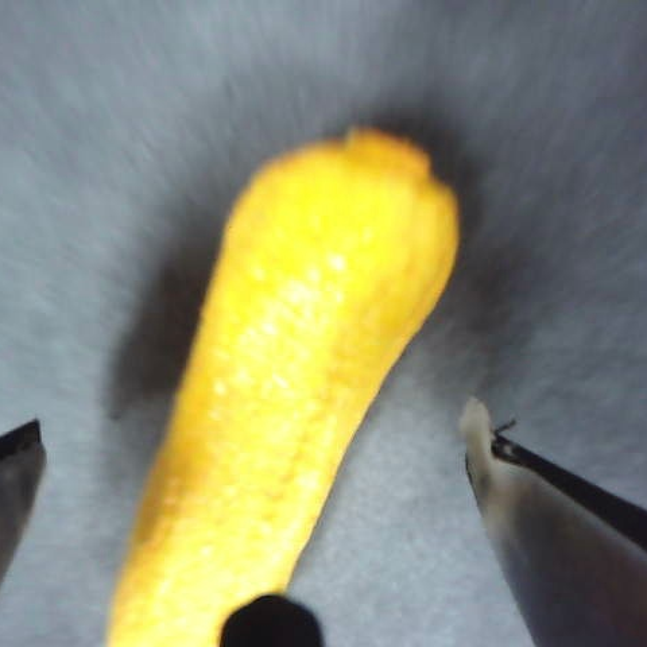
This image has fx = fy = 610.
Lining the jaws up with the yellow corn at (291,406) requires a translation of 0.6 centimeters right and 1.3 centimeters up.
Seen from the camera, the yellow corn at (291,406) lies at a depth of 12.0 centimeters.
